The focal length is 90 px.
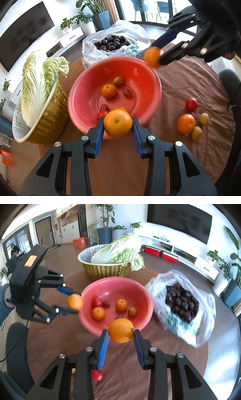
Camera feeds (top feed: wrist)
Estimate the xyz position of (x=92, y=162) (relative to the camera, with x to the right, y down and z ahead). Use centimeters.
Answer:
(-5.4, 13.7, 15.6)

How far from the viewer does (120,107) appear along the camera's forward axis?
18.6 cm

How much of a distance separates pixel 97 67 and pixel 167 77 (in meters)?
0.19

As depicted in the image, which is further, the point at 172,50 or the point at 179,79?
the point at 179,79

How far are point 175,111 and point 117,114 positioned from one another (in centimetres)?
14.8

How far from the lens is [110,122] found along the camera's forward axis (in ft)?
0.32

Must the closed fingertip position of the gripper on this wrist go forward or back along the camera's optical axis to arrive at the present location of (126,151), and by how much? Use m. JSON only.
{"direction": "forward", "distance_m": 0.027}

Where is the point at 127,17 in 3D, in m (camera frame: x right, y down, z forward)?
(0.276, -2.258, 1.948)

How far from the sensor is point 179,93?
195 mm

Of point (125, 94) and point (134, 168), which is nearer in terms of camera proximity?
point (134, 168)

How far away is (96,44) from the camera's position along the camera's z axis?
1.120 ft

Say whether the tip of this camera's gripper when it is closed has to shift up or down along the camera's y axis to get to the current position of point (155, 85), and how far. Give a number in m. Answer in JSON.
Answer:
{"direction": "up", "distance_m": 0.056}

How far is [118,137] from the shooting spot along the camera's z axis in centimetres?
9.8

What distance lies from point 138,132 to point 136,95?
0.14m

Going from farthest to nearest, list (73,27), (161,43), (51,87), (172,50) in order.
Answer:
(73,27)
(51,87)
(161,43)
(172,50)

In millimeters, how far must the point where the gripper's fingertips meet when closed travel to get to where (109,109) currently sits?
89

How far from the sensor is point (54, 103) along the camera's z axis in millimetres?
175

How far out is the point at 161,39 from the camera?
0.12m

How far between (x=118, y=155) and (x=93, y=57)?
0.26 metres

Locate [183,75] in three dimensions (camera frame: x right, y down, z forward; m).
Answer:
(0.195, -0.064, 0.219)

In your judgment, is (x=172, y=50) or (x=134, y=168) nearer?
(x=172, y=50)

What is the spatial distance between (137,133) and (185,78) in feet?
0.77

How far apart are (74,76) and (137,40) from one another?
0.30 metres

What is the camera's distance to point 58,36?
1.40 m

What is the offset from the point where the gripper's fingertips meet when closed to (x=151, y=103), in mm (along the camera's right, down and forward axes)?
(55, -24, 12)

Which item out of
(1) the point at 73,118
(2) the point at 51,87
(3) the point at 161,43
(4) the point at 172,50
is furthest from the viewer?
(2) the point at 51,87

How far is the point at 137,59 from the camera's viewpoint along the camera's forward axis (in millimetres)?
206
